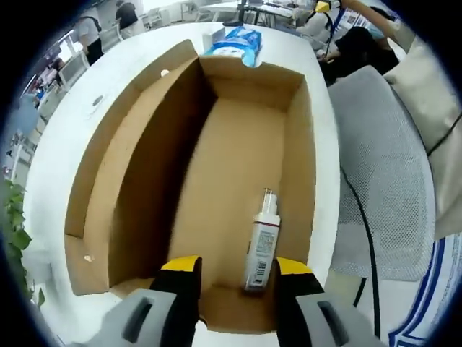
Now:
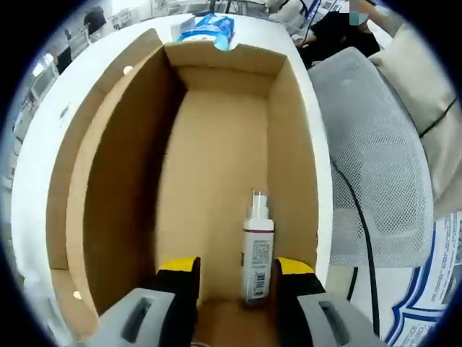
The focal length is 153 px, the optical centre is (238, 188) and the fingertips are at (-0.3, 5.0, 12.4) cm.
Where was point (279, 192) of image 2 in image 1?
[287, 193]
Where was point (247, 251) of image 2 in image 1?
[254, 240]
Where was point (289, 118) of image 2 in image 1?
[302, 130]
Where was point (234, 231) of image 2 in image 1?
[245, 223]
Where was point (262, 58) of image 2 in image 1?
[282, 76]
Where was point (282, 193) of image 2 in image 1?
[289, 194]
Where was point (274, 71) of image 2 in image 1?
[293, 89]
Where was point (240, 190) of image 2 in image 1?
[254, 189]
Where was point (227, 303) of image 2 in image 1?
[229, 289]
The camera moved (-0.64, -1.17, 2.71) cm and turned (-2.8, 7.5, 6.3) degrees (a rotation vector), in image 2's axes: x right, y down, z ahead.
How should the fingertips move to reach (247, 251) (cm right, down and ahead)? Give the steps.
Same point in image 1: (254, 240)
Lens distortion: too large to triangulate
Estimated depth ≈ 13.3 cm
Right of the camera ≈ 0.9 cm
Down from the camera ≈ 5.9 cm
From the fingertips = (right, down, depth) - fingertips = (0.9, 5.9, 13.3) - (-0.3, 5.0, 12.4) = (1.2, 0.9, 0.9) cm
Between the fingers? maybe
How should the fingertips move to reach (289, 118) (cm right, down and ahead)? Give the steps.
Same point in image 1: (302, 130)
Lens distortion: significant, but it mostly cancels in the depth
Corrected for the turn = (302, 130) rotated by (2.8, -7.5, -6.3) degrees = (274, 118)
Disparity in x = 274 - 289 = -15 px
Pixels from centre = 274 - 238 = 36 px
Depth = (focal length · move right - pixels from centre · move ahead) / disparity = (153 · (-0.64) - 36 · 2.71) / (-15) = (-97.92 - 97.56) / (-15) = -195.48 / (-15) = 13.0 cm
Right of the camera ≈ 5.0 cm
Down from the camera ≈ -6.7 cm
From the fingertips = (right, down, depth) - fingertips = (5.0, -6.7, 13.0) - (-0.3, 5.0, 12.4) = (5.3, -11.7, 0.6) cm
Between the fingers? no
